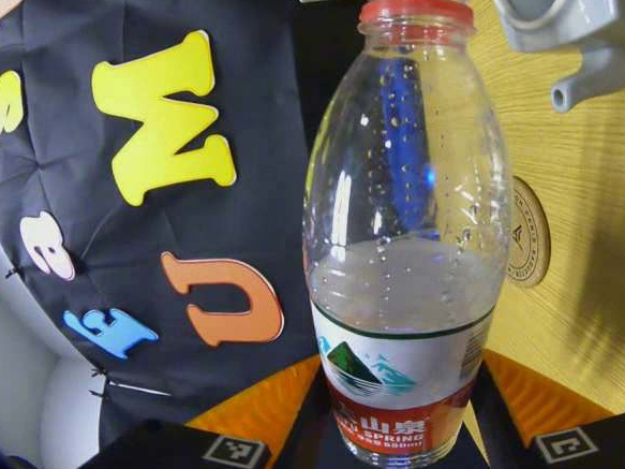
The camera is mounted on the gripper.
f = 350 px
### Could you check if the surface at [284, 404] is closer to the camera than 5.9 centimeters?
No

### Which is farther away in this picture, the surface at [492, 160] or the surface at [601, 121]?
The surface at [601, 121]

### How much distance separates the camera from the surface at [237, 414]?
9.8 centimeters

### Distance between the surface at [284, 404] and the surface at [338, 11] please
68.2 centimeters

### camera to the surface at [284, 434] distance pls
8.7 centimeters

